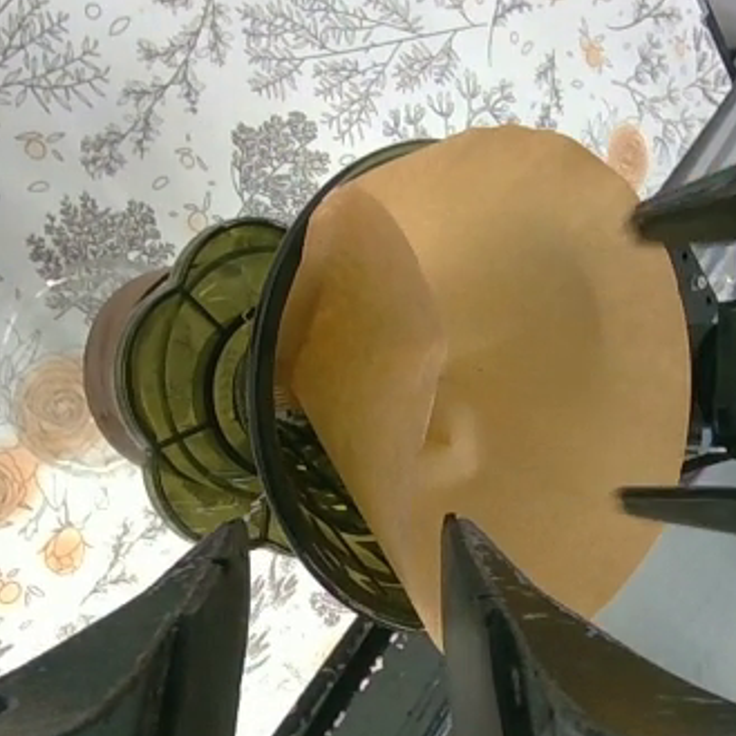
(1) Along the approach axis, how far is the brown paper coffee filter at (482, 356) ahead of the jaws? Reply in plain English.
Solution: Something like 7.4 cm.
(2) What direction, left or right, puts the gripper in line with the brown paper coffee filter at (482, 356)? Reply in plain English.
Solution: Right, that's it.
